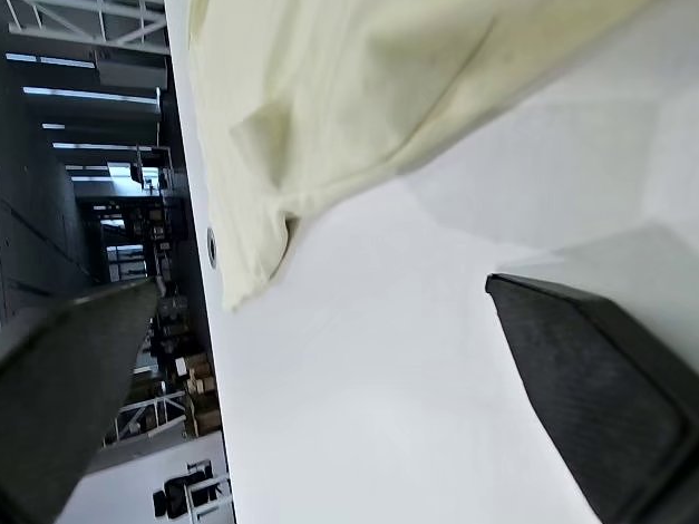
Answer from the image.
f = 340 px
Operator: depth of pixel <73, 368>
Report lengths in inches.
Robot: 2.5 in
Operator: Pixel <521, 155> and pixel <287, 236>: which of them is farther from the lens?
Robot: Pixel <287, 236>
Operator: Out of pixel <425, 178> and pixel <534, 307>, which one is the farther away?
Robot: Pixel <425, 178>
Operator: Note to self: check how much farther pixel <454, 231> is from the camera than pixel <630, 491>. Report lengths in inches.
Robot: 2.9 in
